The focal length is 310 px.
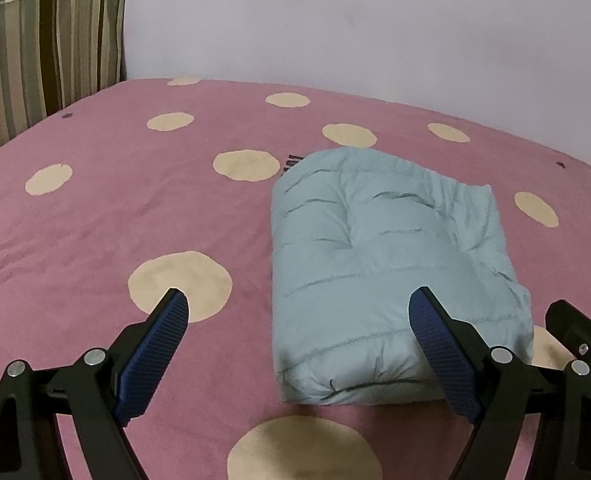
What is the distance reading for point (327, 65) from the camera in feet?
2.546

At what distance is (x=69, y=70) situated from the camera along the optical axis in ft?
2.183

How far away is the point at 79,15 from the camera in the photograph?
0.597m

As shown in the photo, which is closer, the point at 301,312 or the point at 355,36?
the point at 301,312

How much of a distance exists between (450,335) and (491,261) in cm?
18.4

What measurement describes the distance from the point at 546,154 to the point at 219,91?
93.4 cm

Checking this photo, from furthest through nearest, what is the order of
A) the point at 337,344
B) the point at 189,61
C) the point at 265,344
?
the point at 189,61
the point at 265,344
the point at 337,344

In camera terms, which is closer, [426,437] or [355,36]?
[426,437]

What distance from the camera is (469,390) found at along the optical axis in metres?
0.071

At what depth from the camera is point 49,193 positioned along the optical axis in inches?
15.00

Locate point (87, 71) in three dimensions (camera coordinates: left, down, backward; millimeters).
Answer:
(694, -537, -743)

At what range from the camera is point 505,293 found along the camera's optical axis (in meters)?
0.192

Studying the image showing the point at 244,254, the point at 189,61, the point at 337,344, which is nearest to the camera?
the point at 337,344

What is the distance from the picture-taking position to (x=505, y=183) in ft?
1.578

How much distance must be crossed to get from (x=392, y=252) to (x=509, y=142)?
27.17 inches

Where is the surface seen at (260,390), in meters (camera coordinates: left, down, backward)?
(0.026, 0.110, -0.209)

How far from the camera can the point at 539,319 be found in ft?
0.833

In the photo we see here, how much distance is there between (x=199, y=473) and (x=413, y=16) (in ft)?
3.153

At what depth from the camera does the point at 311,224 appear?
0.251 meters

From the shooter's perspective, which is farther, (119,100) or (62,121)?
(119,100)

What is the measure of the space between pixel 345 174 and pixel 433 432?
24.1 cm

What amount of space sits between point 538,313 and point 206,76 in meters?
1.028

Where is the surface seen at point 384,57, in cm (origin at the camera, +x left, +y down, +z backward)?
(-24.4, -49.6, -72.3)
